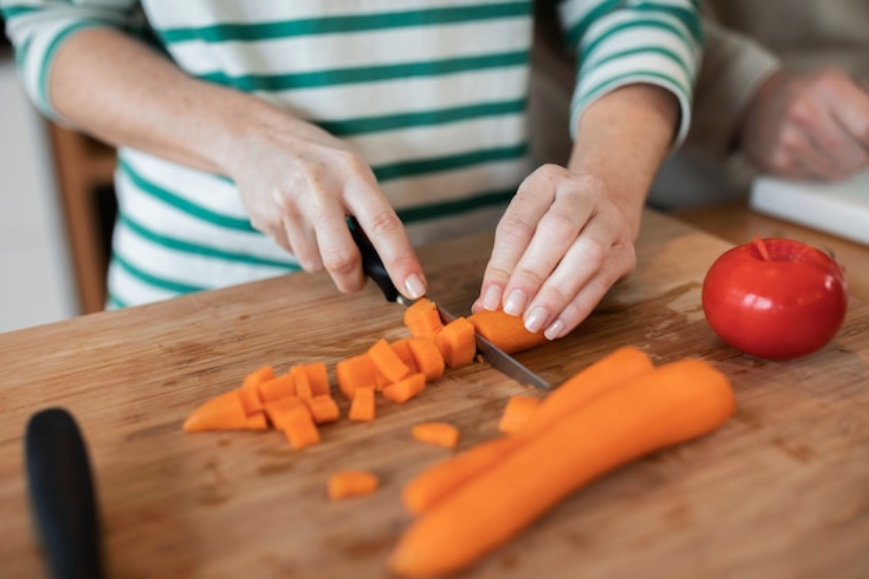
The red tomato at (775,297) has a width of 3 inches.
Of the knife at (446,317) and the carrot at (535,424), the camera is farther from the knife.
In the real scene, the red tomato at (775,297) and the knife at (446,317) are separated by 7 inches, point to point.
